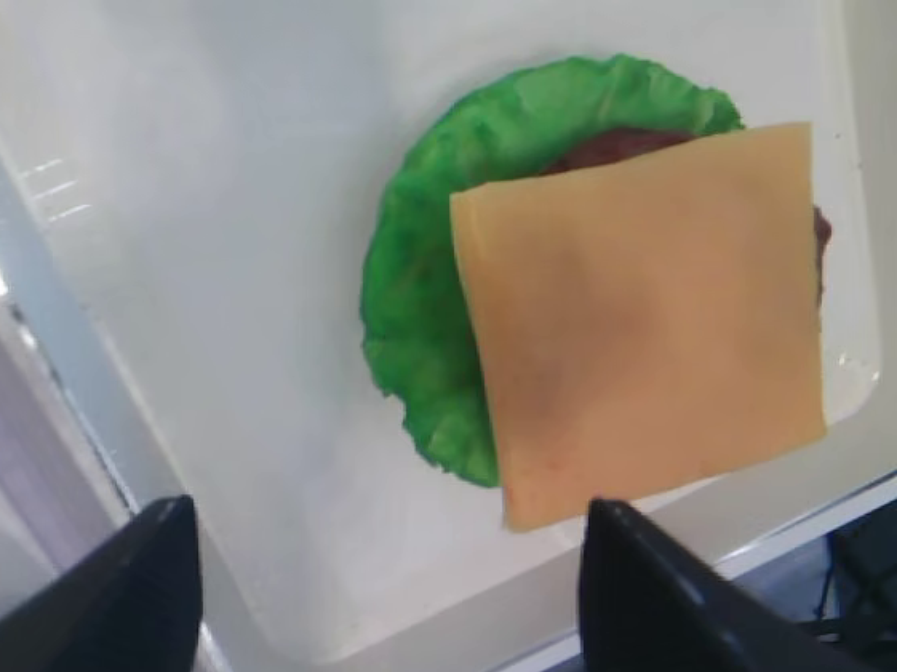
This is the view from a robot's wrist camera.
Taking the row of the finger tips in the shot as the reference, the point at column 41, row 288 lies above it.
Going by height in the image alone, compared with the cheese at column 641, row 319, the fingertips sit lower.
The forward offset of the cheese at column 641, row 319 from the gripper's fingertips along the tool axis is 8 centimeters.
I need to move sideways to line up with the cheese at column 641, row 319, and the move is 6 centimeters to the right.
